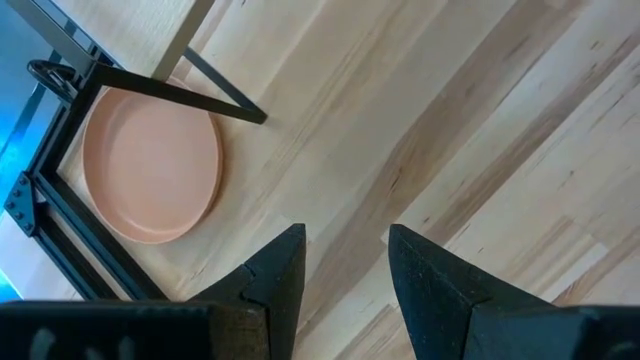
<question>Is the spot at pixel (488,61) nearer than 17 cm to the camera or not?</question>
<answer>No.</answer>
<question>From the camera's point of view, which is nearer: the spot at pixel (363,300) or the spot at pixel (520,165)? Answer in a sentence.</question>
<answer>Weighing the spot at pixel (363,300) against the spot at pixel (520,165) for camera distance, the nearer is the spot at pixel (520,165).</answer>
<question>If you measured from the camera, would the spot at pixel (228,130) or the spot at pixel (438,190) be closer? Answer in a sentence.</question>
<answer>Of the spot at pixel (228,130) and the spot at pixel (438,190), the shallower in depth is the spot at pixel (438,190).</answer>
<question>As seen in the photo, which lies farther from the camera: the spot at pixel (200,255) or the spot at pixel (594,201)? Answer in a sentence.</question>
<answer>Depth comparison of the spot at pixel (200,255) and the spot at pixel (594,201): the farther is the spot at pixel (200,255).</answer>
